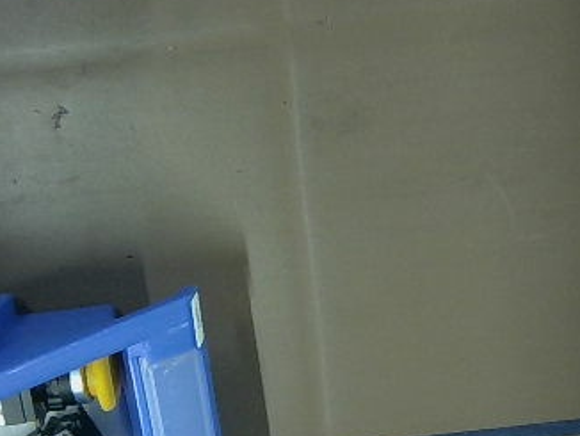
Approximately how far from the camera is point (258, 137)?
1.416 ft

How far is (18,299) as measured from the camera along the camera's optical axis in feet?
1.483

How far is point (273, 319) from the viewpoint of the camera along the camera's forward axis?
1.494ft

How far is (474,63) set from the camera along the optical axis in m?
0.422

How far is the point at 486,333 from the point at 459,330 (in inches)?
0.60

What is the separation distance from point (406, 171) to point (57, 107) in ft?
0.607

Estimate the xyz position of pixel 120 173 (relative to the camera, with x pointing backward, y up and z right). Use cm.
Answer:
(-43.6, 2.4, -8.9)

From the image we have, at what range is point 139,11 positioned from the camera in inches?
16.38

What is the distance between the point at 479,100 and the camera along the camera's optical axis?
427mm

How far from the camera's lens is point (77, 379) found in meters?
0.404

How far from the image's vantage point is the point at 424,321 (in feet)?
1.496

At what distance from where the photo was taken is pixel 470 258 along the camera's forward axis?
0.447 metres

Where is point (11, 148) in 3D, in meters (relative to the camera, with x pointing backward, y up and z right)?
(-0.433, 0.036, -0.145)

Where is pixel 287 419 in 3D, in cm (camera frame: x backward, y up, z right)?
(-47.0, -11.4, -0.1)

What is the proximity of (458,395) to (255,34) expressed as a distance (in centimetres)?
23.0

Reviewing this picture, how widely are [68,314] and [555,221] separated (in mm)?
268

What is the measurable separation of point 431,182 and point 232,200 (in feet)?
0.350

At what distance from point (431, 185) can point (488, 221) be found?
0.037 m
